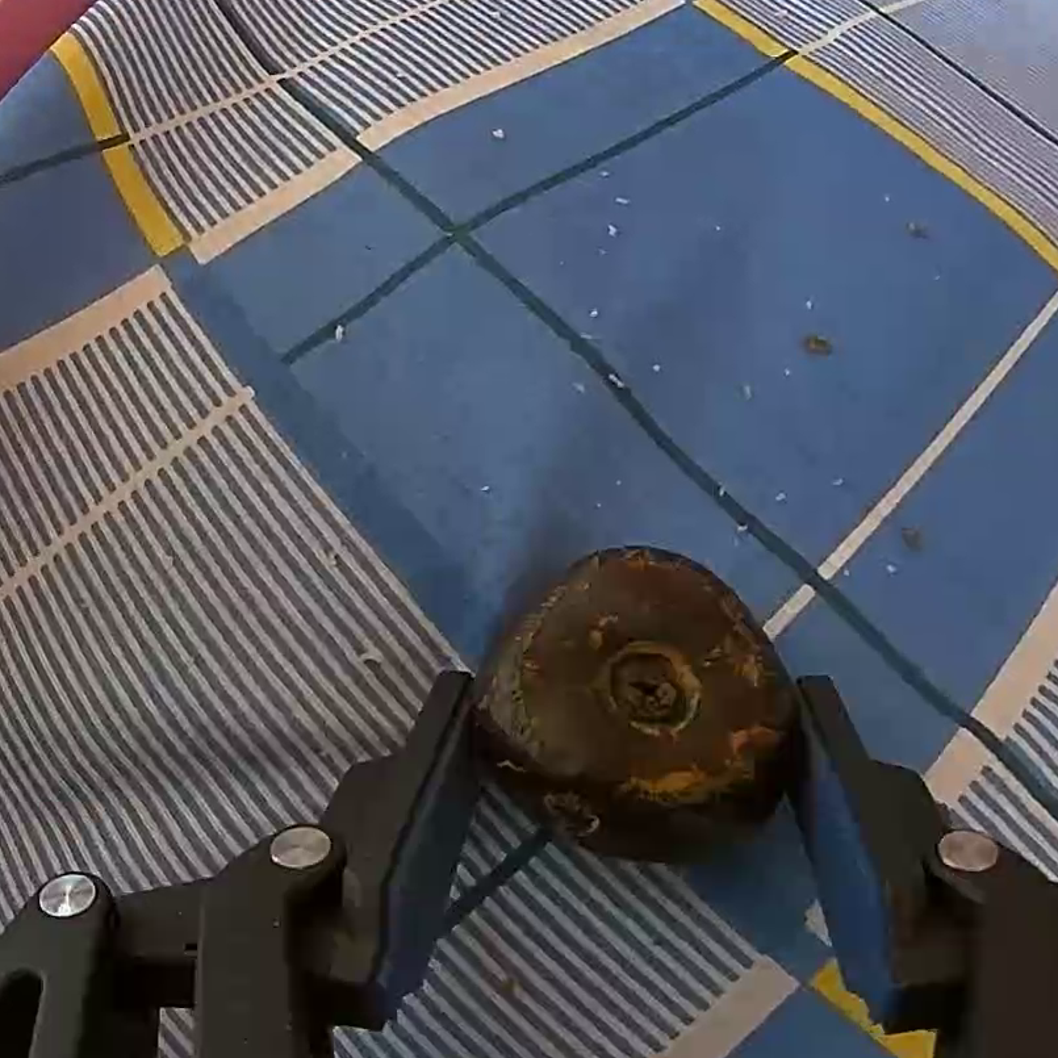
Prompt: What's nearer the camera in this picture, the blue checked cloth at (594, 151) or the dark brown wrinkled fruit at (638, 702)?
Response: the dark brown wrinkled fruit

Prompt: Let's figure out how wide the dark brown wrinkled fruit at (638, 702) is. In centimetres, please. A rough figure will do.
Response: 4 cm

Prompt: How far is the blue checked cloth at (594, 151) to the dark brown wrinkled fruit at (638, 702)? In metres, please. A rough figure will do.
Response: 0.12 m

